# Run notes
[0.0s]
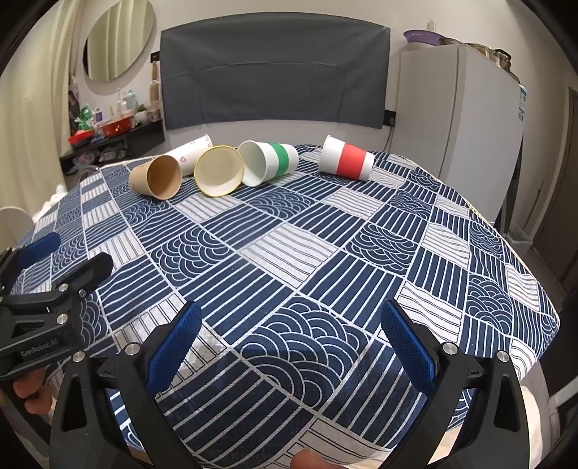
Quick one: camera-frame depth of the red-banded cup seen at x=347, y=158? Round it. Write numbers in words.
thirty-five centimetres
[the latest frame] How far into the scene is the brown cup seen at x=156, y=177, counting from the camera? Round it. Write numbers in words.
thirty-two centimetres
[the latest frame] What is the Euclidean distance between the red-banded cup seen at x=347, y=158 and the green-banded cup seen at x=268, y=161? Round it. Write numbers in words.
fourteen centimetres
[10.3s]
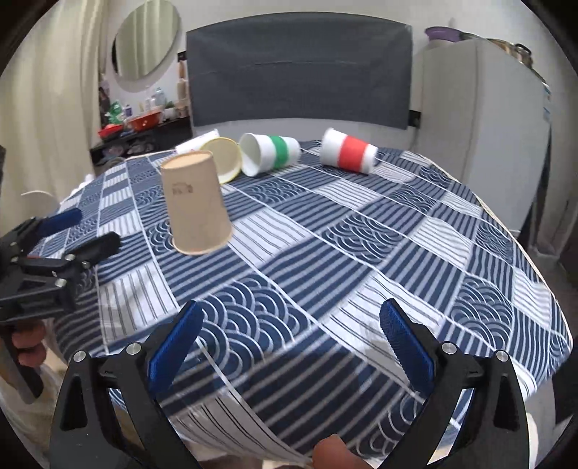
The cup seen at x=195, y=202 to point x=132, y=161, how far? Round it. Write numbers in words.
fifty-nine centimetres
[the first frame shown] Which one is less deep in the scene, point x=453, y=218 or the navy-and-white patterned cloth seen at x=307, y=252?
the navy-and-white patterned cloth seen at x=307, y=252
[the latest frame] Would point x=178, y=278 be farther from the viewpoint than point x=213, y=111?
no
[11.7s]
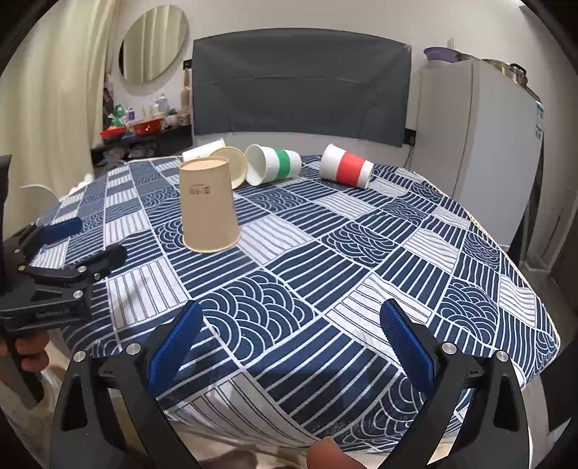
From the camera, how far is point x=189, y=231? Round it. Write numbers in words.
twenty-one centimetres
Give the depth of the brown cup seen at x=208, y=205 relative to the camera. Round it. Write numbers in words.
twenty centimetres
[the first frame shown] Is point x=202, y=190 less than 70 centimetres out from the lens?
yes
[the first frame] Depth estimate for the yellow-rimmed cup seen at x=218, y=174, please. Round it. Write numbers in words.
thirty-one centimetres
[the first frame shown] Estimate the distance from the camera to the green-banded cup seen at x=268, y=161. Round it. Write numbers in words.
thirty-one centimetres
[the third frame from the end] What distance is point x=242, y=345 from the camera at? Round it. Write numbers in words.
fourteen centimetres
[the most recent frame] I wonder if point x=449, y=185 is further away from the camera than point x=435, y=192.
yes
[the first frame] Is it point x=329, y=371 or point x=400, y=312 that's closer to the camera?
point x=400, y=312
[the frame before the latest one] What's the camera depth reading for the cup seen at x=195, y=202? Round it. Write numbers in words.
eighteen centimetres
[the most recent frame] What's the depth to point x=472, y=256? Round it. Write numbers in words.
twenty-three centimetres
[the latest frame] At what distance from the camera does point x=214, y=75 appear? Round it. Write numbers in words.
ninety centimetres
